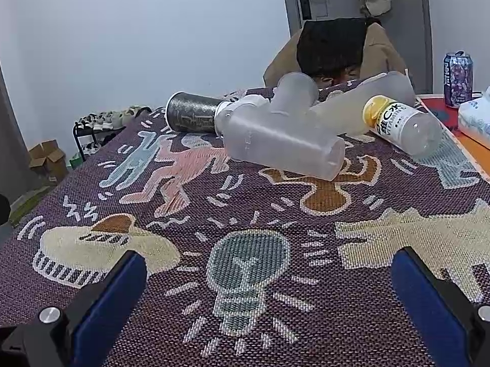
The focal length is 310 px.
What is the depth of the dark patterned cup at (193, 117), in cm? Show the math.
True size ~ 7.6 cm
Opposite edges: (192, 132), (197, 95)
Size in pixels = sqrt((197 - 192)**2 + (132 - 95)**2) = 37 px
Distance = focal length * true size / size in pixels = 310 * 7.6 / 37 = 63.7 cm
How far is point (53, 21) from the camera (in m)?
1.827
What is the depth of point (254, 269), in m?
0.273
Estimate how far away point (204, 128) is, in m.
0.593
